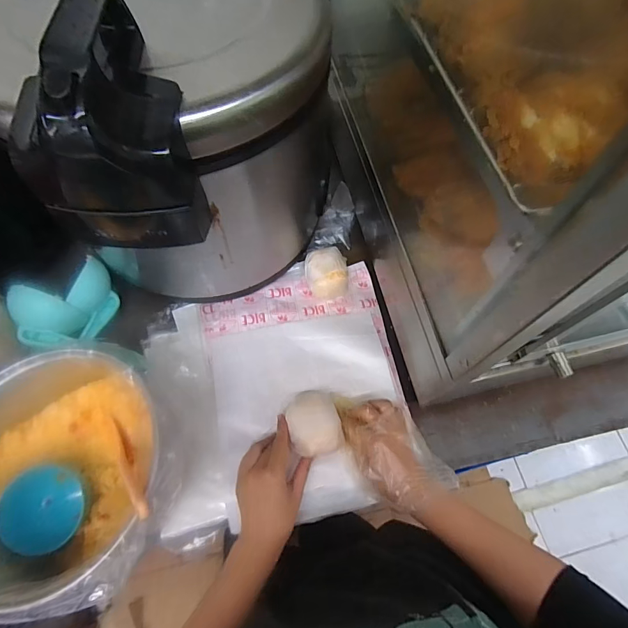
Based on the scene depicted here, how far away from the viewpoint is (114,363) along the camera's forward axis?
432 mm

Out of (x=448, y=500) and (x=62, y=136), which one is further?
(x=448, y=500)

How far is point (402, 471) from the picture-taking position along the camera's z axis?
0.449 m

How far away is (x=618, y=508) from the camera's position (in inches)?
49.61

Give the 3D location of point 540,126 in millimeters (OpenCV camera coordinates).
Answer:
(139, -115, 226)

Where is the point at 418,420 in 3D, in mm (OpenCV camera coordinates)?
(148, 151, 535)

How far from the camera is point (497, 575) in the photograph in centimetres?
37.4

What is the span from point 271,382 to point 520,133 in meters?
0.432

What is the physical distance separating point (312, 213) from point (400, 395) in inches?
12.16

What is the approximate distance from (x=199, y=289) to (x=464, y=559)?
485 mm

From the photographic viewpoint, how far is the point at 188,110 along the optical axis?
31.0cm

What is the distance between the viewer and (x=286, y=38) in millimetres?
369

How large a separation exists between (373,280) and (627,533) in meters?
1.363

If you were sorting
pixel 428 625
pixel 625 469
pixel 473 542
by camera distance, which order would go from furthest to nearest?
pixel 625 469
pixel 473 542
pixel 428 625

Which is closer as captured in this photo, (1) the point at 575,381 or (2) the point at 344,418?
(2) the point at 344,418

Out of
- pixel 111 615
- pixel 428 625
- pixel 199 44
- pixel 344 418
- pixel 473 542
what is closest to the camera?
pixel 428 625

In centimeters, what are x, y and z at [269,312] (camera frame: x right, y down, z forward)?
(-6.8, -0.3, 59.8)

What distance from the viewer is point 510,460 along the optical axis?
50.17 inches

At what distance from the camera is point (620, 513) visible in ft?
4.113

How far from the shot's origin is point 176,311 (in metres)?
0.610

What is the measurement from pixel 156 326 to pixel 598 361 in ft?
2.188

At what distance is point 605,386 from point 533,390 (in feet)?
0.350

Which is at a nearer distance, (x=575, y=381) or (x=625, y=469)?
(x=575, y=381)
